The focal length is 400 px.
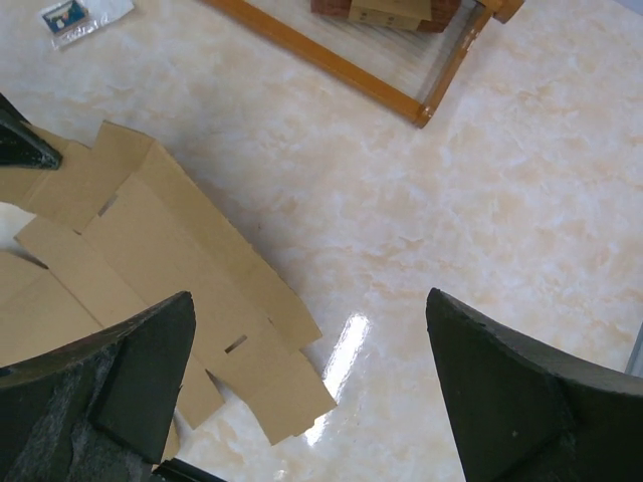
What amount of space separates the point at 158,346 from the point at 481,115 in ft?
1.49

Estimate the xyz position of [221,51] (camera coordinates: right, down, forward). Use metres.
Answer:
(-0.109, -0.211, 0.428)

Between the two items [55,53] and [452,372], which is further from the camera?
[55,53]

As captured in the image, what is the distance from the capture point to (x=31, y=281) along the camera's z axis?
381 millimetres

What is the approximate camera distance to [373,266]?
16.77 inches

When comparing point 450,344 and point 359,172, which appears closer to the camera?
point 450,344

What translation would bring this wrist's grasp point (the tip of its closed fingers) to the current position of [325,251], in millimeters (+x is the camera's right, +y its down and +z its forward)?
(8, -12, 273)

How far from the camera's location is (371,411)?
41.2 centimetres

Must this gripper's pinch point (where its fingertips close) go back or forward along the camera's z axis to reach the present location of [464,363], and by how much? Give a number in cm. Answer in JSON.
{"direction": "back", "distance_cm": 3.7}

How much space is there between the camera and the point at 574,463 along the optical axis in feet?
0.22

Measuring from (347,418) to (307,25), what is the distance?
1.414 feet

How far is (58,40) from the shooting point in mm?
408

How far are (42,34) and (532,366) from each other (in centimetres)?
52.9

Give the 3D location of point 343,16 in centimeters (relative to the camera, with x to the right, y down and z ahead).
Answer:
(2.3, -24.4, 41.8)

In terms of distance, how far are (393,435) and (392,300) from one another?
0.462ft

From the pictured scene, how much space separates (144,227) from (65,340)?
0.14 m

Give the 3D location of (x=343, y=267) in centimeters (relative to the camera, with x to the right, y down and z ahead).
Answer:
(2.3, 2.5, 42.2)

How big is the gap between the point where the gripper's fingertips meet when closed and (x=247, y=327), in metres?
0.25

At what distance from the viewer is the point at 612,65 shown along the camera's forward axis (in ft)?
1.58

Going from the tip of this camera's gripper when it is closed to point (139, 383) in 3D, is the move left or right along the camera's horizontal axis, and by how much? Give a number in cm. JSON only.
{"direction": "left", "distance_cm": 4.3}

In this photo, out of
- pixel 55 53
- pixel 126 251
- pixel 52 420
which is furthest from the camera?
pixel 55 53

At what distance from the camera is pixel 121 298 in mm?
389

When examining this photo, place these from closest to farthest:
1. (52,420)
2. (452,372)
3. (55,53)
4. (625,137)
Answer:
(52,420), (452,372), (55,53), (625,137)

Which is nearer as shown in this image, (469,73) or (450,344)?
(450,344)

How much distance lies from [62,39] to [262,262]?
32.7 centimetres

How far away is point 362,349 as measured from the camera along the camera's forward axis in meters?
0.42

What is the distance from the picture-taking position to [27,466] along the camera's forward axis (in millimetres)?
64
